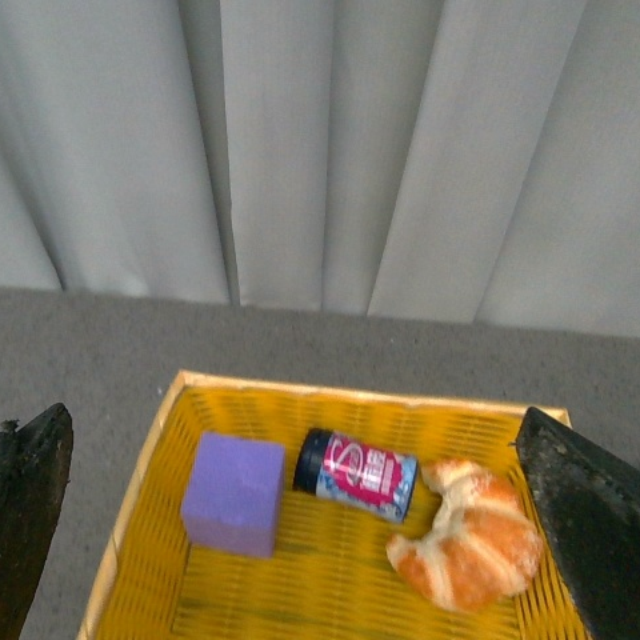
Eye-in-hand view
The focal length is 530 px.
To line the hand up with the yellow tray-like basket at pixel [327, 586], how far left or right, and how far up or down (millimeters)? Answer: right by 47, down by 258
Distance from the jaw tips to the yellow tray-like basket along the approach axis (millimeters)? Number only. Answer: 140
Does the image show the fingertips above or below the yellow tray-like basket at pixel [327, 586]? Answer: above
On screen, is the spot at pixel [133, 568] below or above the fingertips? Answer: below
